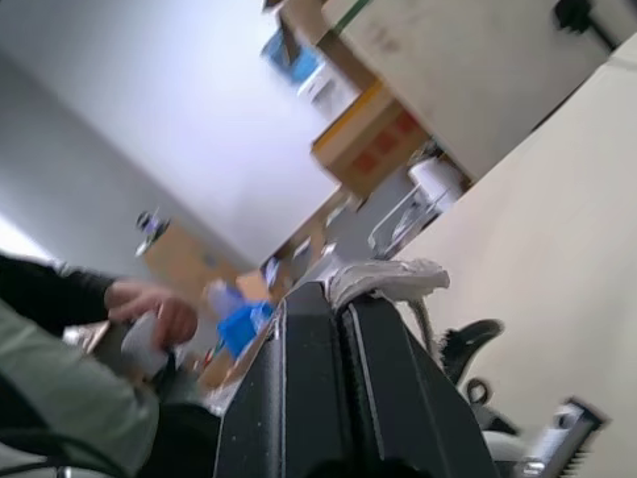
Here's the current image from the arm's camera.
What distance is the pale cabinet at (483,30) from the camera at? 0.958 m
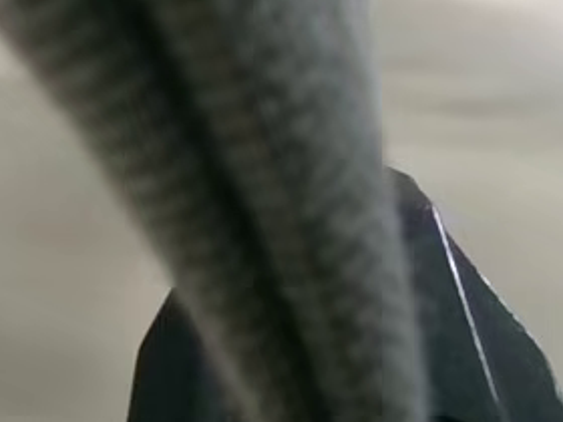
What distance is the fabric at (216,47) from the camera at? 0.053 m
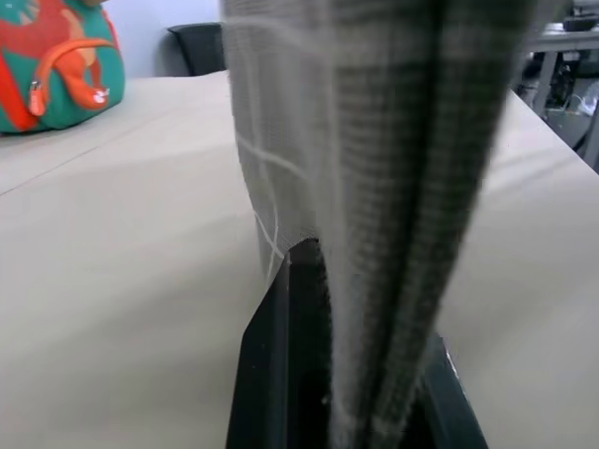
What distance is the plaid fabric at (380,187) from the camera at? 0.055 m
